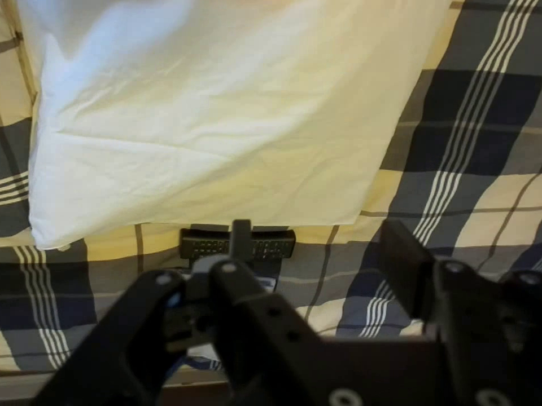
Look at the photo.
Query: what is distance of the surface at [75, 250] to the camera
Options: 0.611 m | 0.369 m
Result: 0.611 m
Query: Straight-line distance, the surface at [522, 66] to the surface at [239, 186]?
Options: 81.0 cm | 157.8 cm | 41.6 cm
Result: 41.6 cm
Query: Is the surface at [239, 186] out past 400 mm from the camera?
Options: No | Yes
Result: Yes
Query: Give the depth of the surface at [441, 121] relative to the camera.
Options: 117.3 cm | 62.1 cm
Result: 62.1 cm
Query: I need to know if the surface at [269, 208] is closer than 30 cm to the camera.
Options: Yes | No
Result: No
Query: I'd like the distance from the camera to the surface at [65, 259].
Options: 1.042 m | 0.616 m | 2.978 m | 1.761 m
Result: 0.616 m
